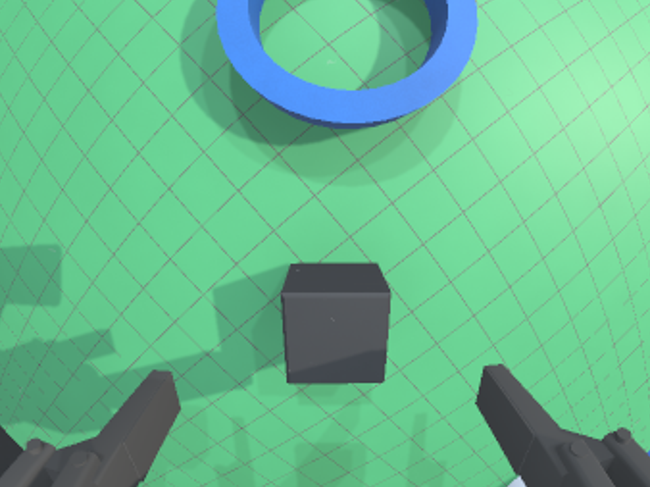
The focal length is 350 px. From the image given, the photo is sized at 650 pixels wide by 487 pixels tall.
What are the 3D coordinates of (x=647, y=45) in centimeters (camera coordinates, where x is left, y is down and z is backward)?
(-19.4, -12.8, -12.5)

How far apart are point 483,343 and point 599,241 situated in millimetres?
90

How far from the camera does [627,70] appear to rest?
0.428ft

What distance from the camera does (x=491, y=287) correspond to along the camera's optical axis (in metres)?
0.161

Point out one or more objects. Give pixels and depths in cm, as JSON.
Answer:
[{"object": "block", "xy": [335, 322], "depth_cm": 12.3}]

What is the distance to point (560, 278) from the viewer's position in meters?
0.159

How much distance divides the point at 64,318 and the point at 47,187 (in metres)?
0.078

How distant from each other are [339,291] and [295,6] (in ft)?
0.408

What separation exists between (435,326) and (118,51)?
0.211 metres

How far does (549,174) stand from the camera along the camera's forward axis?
147 mm

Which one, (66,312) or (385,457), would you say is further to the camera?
(385,457)

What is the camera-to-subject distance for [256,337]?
0.551ft

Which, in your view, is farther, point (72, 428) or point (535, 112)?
point (72, 428)

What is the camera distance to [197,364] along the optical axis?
0.565 ft

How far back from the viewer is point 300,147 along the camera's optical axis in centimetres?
14.7

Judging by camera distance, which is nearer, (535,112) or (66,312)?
(535,112)

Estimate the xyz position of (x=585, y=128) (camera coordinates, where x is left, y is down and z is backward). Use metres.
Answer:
(-0.134, -0.063, -0.140)

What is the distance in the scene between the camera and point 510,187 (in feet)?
0.490
